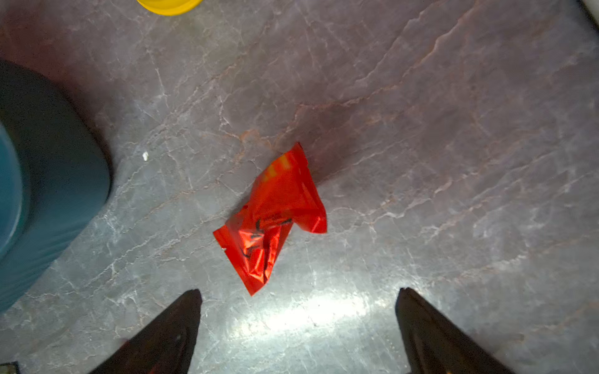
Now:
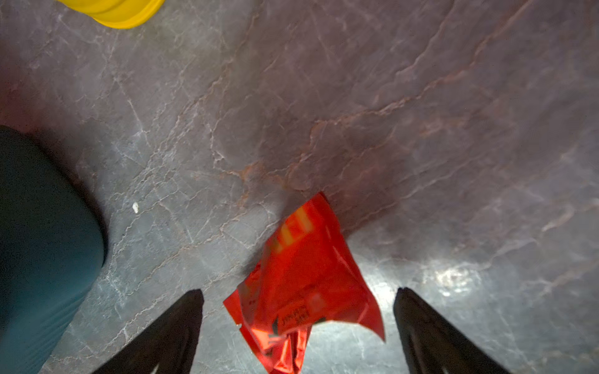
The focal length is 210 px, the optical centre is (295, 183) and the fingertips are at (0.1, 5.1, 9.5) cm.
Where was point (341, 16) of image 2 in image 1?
[324, 38]
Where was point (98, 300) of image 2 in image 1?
[91, 237]
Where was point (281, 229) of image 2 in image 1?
[268, 168]
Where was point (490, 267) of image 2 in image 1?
[403, 217]
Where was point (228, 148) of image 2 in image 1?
[233, 116]
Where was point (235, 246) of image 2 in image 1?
[227, 193]
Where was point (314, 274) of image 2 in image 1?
[287, 196]
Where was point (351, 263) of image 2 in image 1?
[313, 193]
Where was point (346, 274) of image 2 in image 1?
[309, 198]
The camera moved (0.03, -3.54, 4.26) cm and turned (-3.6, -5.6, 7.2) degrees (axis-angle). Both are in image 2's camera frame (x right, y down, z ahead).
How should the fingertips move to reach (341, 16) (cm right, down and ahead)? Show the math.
Match in image 1: (324, 38)
Lens distortion: small
Corrected for the turn = (324, 38) rotated by (3.6, 5.6, -7.2) degrees = (327, 11)
Disparity in x = 327 - 341 = -14 px
Pixels from centre = 327 - 295 = 32 px
Depth = (focal length × move right - pixels from centre × move ahead) / disparity = (210 × 0.03 - 32 × 4.26) / (-14) = (6.3 - 136.32) / (-14) = -130.02 / (-14) = 9.3 cm
Right of the camera ≈ 2.0 cm
Down from the camera ≈ -6.9 cm
Offset = (right, down, depth) - fingertips = (2.0, -6.9, 9.3) - (0.1, 5.1, 9.5) = (1.9, -12.0, -0.2) cm
Would the fingertips close on that exact spot? no
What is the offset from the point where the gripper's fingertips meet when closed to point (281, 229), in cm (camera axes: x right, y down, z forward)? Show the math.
Match in image 1: (268, 168)
Lens distortion: small
Corrected for the turn = (268, 168) rotated by (3.6, 5.6, -7.2) degrees = (286, 157)
Disparity in y = 157 - 229 = -72 px
Pixels from centre = 157 - 183 = -26 px
Depth = (focal length × move down - pixels from centre × move ahead) / disparity = (210 × (-3.54) - (-26) × 4.26) / (-72) = (-743.4 - (-110.76)) / (-72) = -632.64 / (-72) = 8.8 cm
Right of the camera = (x - centre x) × depth / focal length = (281 - 295) × 8.8 / 210 = -0.6 cm
Down from the camera = (y - centre y) × depth / focal length = (229 - 183) × 8.8 / 210 = 1.9 cm
Offset = (right, down, depth) - fingertips = (-0.6, 1.9, 8.8) - (0.1, 5.1, 9.5) = (-0.7, -3.2, -0.7) cm
Would the fingertips close on that exact spot? no
